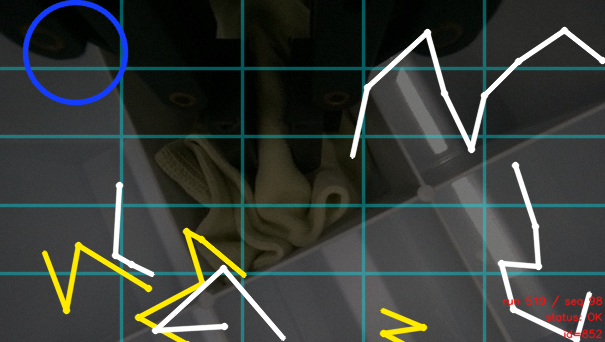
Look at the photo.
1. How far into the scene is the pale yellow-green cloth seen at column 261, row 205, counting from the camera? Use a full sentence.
In this image, the depth of the pale yellow-green cloth seen at column 261, row 205 is roughly 7.3 cm.
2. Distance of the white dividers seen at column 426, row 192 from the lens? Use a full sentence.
Measured from the camera, the white dividers seen at column 426, row 192 is 7.2 cm away.
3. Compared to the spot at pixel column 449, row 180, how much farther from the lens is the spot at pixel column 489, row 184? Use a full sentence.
Relative to the spot at pixel column 449, row 180, the spot at pixel column 489, row 184 is further back by 4.8 cm.
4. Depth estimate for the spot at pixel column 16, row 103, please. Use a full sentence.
The spot at pixel column 16, row 103 appears at a camera distance of 9.2 cm.
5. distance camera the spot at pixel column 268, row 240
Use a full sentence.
The spot at pixel column 268, row 240 is at a depth of 6.9 cm.
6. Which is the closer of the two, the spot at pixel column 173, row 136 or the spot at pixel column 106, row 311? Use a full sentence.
Looking at the spot at pixel column 173, row 136 and the spot at pixel column 106, row 311, the camera sits closer to the spot at pixel column 173, row 136.
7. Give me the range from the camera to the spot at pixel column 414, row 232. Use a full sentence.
The spot at pixel column 414, row 232 is at a depth of 12.1 cm.
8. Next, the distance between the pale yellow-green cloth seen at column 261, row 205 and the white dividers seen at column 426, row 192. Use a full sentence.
The 3D distance between the pale yellow-green cloth seen at column 261, row 205 and the white dividers seen at column 426, row 192 comes to 3.8 cm.
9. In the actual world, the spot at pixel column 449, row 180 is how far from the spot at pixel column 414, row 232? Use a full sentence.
The Euclidean distance from the spot at pixel column 449, row 180 to the spot at pixel column 414, row 232 measures 5.6 cm.
